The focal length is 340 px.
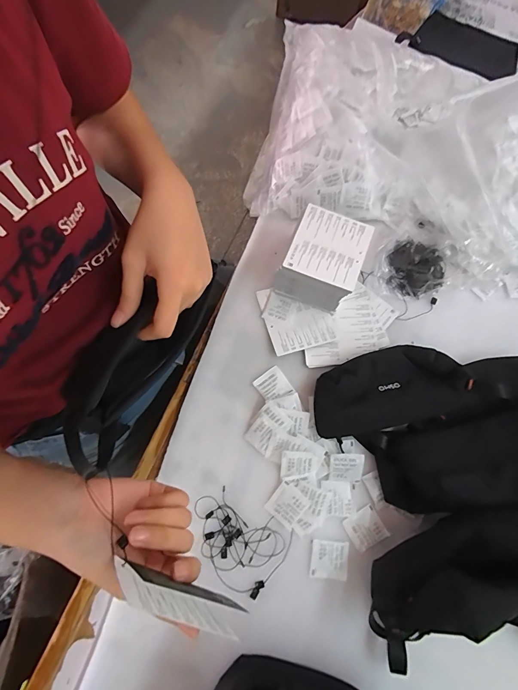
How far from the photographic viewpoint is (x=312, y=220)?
0.430m

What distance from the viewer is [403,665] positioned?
35.0 cm

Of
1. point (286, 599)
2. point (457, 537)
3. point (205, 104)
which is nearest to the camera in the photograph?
point (457, 537)

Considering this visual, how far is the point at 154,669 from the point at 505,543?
0.368 metres

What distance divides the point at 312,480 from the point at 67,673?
31.8cm

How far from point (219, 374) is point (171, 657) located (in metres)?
0.301

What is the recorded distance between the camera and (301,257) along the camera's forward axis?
0.415 metres

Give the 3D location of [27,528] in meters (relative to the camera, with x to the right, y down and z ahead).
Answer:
(-0.165, 0.131, 0.242)

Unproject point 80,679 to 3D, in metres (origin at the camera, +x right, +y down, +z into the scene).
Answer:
(-0.182, 0.341, 0.345)

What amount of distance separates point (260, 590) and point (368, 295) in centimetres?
39.3

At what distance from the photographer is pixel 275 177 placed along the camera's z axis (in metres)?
0.503

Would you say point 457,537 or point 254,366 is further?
point 254,366

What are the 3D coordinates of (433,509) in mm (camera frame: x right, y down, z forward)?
(198, 187, 386)

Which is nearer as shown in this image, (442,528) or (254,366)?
(442,528)

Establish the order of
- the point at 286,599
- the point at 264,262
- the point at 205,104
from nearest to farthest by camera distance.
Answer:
1. the point at 286,599
2. the point at 264,262
3. the point at 205,104

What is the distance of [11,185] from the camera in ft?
0.687

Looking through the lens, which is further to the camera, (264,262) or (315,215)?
(264,262)

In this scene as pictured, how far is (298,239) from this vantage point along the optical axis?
421mm

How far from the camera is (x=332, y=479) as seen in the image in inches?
16.15

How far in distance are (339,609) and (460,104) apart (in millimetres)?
681

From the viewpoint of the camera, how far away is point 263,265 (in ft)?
1.589

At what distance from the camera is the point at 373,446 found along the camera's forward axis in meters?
0.414
